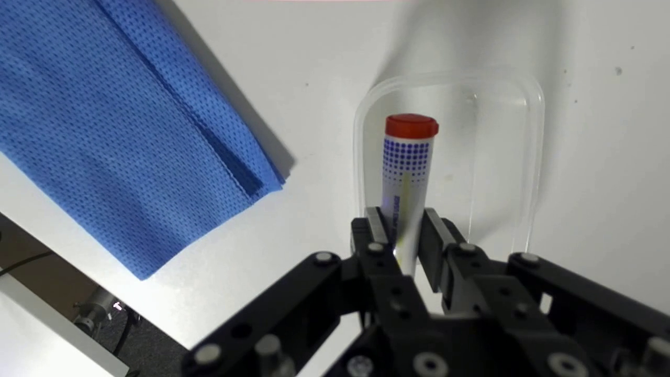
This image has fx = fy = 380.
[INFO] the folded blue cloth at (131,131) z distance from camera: 0.24 m
